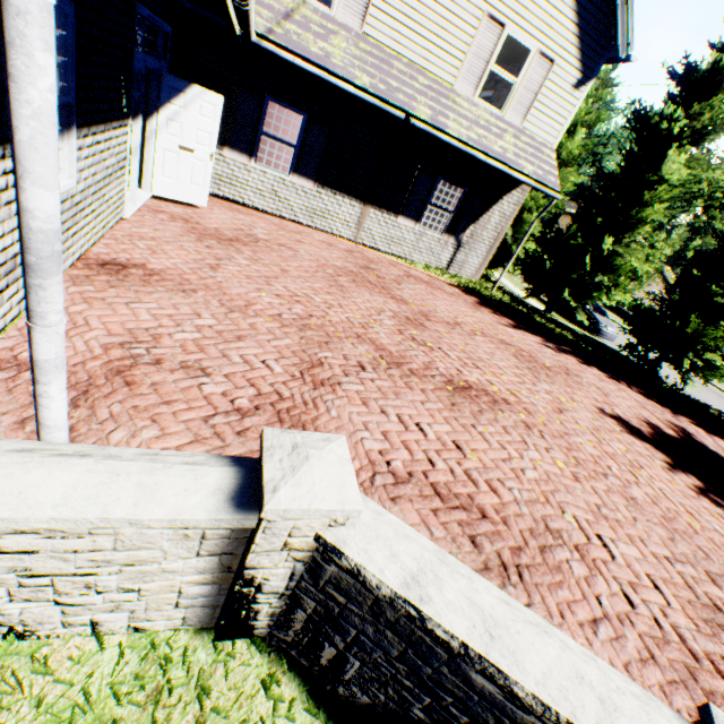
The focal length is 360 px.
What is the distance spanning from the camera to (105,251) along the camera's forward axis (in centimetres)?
520

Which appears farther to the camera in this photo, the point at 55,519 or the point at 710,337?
the point at 710,337

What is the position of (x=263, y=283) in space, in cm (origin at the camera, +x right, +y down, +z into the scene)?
(-169, -134, 618)

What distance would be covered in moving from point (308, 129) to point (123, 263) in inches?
251

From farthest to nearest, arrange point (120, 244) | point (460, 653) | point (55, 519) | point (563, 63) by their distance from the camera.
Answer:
point (563, 63)
point (120, 244)
point (460, 653)
point (55, 519)

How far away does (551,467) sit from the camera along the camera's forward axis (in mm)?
4387

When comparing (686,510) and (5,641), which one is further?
(686,510)

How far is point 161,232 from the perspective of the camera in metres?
6.46

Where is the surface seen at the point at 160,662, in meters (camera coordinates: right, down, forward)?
(-1.12, 1.67, 2.01)

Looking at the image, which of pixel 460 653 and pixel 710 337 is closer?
pixel 460 653

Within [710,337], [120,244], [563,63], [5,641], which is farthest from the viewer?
[710,337]

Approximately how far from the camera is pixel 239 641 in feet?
7.44

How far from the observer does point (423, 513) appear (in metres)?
3.09

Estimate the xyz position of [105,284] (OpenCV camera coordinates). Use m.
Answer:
(-3.19, -0.96, 4.51)

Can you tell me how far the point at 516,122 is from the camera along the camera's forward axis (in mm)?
10180

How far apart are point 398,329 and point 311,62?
5.94 metres

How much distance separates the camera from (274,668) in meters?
2.26

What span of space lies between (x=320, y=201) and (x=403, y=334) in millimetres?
5908

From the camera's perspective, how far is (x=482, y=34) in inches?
348

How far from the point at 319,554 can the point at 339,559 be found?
0.14m

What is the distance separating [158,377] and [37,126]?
2763mm

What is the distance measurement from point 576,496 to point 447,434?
5.22 feet

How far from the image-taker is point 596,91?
17656 mm
